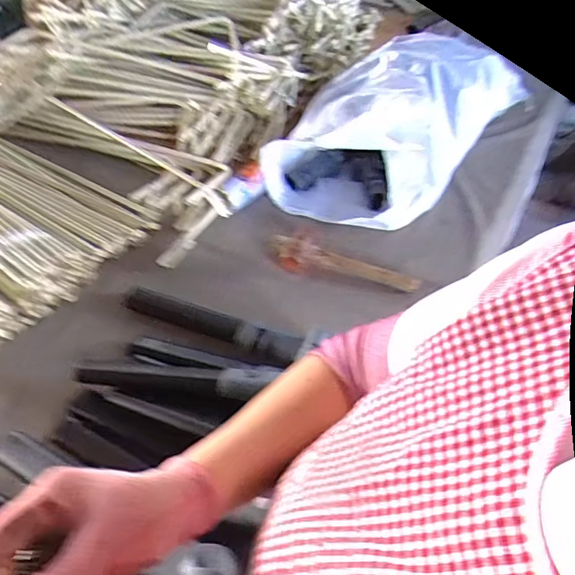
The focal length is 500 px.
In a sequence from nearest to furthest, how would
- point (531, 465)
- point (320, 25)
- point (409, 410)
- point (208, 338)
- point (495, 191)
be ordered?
point (531, 465) < point (409, 410) < point (208, 338) < point (495, 191) < point (320, 25)

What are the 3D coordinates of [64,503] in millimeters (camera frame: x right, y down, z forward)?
(-133, 128, 295)

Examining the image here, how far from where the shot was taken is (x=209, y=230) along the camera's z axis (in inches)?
40.91

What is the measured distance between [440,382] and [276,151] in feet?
2.931

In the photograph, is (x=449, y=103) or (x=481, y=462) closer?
(x=481, y=462)

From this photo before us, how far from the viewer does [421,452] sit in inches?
9.54

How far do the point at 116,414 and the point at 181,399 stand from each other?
0.368ft

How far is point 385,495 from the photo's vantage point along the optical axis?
9.61 inches

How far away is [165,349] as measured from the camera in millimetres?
835

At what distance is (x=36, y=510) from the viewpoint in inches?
11.34

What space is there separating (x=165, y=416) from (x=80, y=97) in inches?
39.11

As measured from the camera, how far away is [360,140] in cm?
99.6

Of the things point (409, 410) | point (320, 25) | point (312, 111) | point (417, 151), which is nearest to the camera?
point (409, 410)

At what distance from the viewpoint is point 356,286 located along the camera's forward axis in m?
0.954

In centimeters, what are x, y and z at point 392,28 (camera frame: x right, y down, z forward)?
(48.0, -118.0, 225.5)

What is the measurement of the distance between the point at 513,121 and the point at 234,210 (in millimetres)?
870

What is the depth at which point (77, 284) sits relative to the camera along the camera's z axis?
3.073 ft

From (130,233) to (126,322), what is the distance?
0.633 feet

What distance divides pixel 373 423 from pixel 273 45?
1299 mm

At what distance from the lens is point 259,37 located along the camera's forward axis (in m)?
1.382

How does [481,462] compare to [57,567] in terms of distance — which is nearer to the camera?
[481,462]

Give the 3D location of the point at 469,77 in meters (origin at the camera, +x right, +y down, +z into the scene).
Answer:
(0.443, -0.511, 1.204)
